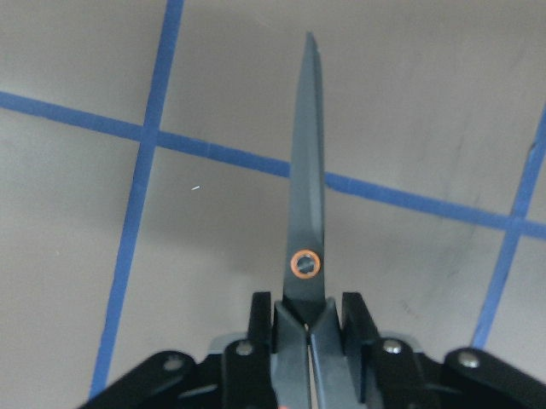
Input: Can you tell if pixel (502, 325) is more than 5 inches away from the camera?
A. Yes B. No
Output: A.
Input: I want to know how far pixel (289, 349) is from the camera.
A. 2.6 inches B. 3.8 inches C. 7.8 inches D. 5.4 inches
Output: D.
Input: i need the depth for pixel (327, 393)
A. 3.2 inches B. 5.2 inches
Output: B.
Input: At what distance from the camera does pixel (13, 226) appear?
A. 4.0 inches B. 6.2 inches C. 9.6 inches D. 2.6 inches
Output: C.
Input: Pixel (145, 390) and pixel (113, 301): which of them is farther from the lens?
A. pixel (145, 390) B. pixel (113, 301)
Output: B.
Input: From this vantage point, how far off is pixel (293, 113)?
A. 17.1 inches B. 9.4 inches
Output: B.
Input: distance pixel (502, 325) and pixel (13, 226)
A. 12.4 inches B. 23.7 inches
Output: A.
